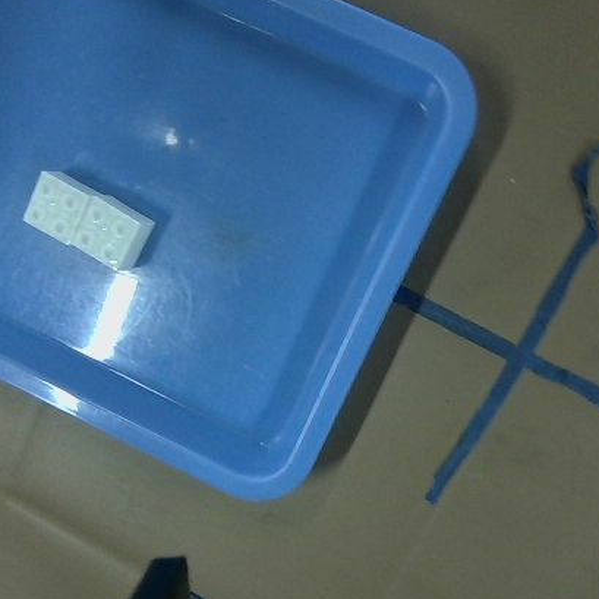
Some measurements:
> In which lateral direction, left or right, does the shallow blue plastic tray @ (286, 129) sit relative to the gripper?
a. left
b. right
a
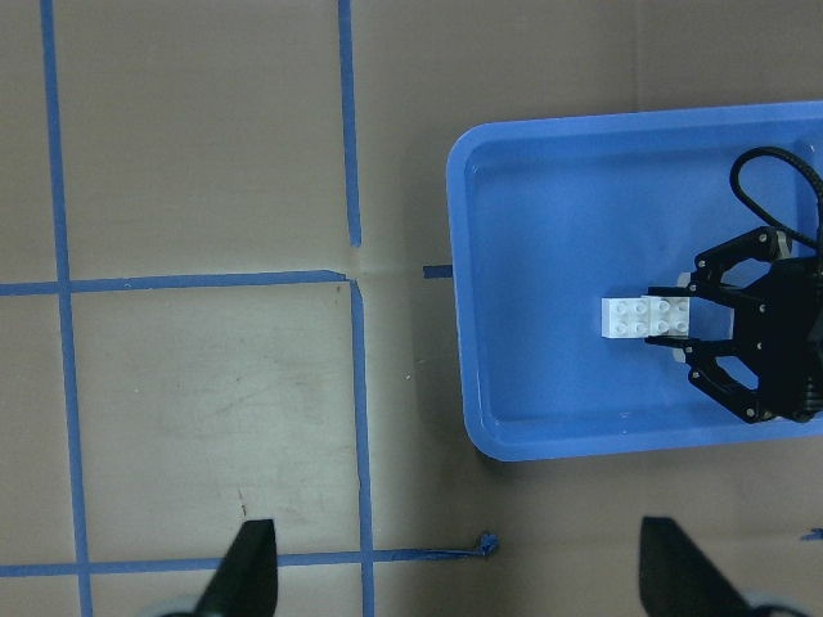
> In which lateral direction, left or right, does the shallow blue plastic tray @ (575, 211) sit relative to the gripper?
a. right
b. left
a
